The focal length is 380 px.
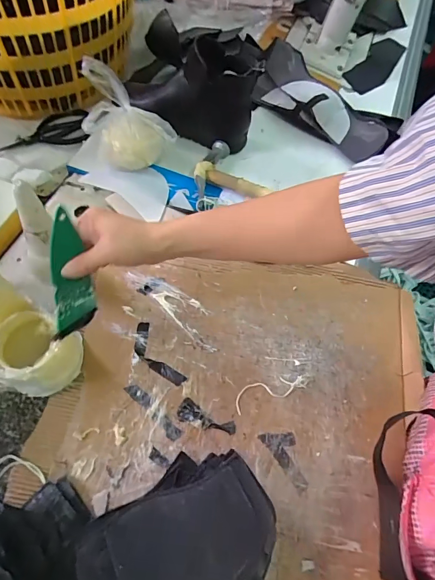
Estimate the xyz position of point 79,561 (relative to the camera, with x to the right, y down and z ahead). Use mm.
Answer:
(-106, 209, 290)

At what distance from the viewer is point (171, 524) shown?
0.310 m

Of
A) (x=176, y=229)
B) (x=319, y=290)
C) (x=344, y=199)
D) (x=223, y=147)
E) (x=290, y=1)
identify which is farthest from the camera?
(x=290, y=1)

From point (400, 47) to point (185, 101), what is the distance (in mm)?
610

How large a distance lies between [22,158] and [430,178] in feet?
2.062

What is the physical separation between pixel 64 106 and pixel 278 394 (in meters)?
0.629

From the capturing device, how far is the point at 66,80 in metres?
0.648

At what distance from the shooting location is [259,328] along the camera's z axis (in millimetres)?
484

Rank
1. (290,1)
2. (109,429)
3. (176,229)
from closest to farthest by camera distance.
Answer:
(176,229) → (109,429) → (290,1)

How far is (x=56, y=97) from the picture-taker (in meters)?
0.664

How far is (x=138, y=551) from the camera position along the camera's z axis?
29.8 cm

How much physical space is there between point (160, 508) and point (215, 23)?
0.967 m

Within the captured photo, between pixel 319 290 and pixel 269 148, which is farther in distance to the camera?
pixel 269 148

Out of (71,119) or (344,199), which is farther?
(71,119)

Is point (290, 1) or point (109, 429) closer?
point (109, 429)

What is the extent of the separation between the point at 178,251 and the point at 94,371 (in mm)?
182

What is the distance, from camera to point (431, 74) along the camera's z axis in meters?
1.488

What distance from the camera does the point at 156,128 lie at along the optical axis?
59.4 centimetres

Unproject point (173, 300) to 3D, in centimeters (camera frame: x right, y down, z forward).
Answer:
(-5.7, 1.4, 49.3)

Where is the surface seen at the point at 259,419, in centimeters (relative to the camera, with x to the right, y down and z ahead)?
(4.8, 14.8, 43.1)

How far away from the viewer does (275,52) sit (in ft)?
2.324

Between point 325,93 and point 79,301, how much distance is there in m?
0.567

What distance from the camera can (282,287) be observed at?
515mm
